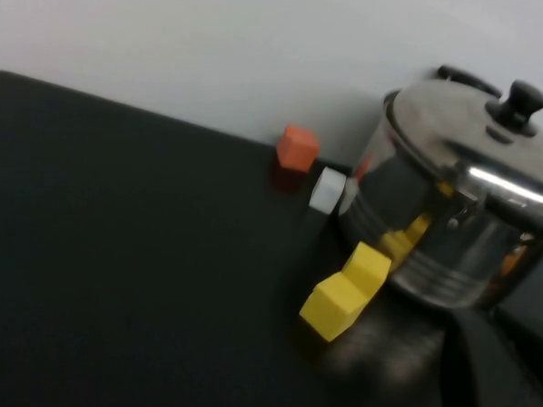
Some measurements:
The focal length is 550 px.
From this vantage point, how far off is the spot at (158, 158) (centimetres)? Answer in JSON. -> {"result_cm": 60}
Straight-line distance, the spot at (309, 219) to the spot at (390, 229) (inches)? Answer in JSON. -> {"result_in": 4}
